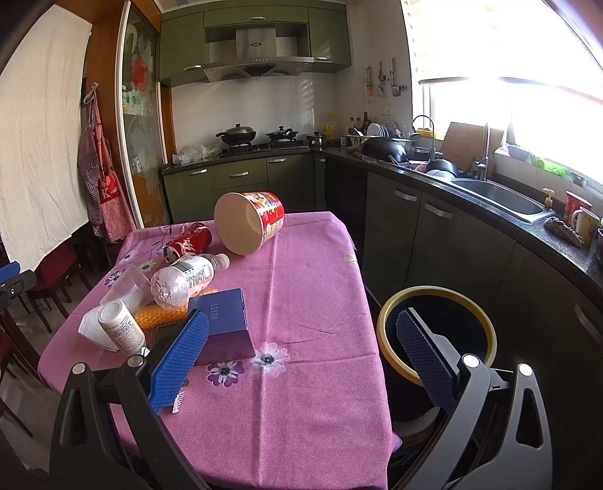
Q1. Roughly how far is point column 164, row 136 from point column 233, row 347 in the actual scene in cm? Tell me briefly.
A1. Roughly 219.1 centimeters.

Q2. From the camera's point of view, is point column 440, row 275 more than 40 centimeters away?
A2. Yes

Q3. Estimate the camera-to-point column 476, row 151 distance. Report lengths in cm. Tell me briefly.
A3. I'd estimate 79.9 centimeters.

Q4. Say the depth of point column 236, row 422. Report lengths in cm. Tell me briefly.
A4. Approximately 18.8 centimeters.

